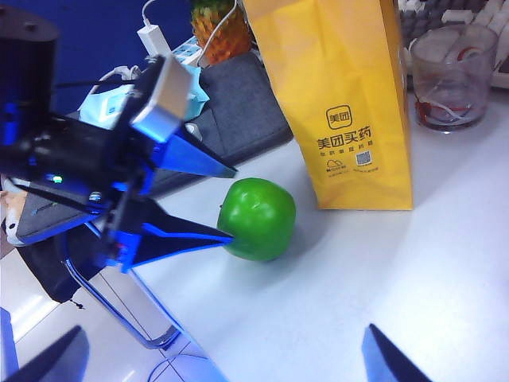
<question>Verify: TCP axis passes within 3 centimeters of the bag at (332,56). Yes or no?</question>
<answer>no</answer>
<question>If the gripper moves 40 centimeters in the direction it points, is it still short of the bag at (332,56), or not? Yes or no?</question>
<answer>no</answer>
